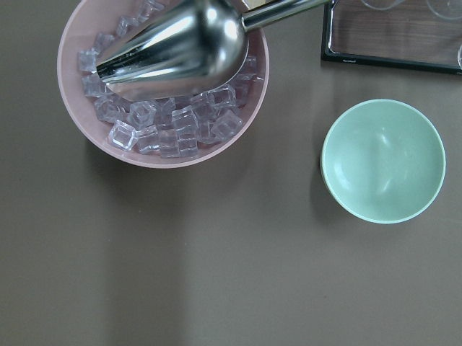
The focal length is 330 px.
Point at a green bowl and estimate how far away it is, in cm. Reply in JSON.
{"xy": [384, 158], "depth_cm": 40.4}
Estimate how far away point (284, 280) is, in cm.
39.8
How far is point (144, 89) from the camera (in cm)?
32.7
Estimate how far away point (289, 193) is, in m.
0.406
